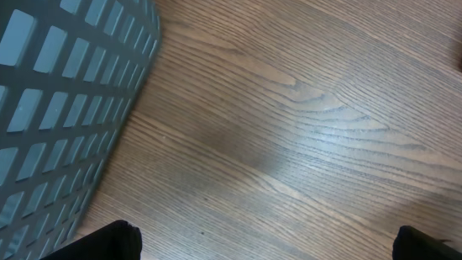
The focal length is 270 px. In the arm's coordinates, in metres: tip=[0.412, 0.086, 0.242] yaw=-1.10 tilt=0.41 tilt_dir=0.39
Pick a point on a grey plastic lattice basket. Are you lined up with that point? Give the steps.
Grey plastic lattice basket: pixel (76, 35)
Going straight down, the gripper lands at: (255, 158)
Offset right in the picture: about -0.112 m
Offset up in the picture: about 0.094 m
Picture right, in the arm's axes = (cos(yaw), sin(yaw)) = (cos(-1.10), sin(-1.10)) = (0.454, -0.891)
Picture up, in the arm's axes = (-sin(yaw), cos(yaw)) = (0.891, 0.454)
Move = offset right * picture right + offset up * picture up = -0.112 * (0.454, -0.891) + 0.094 * (0.891, 0.454) = (0.033, 0.142) m
New position = tip + move = (0.412, 0.086) + (0.033, 0.142) = (0.445, 0.228) m
Length of the move = sqrt(0.033^2 + 0.142^2) = 0.146 m
Lined up (within 0.02 m)? 0.146 >= 0.02, so no
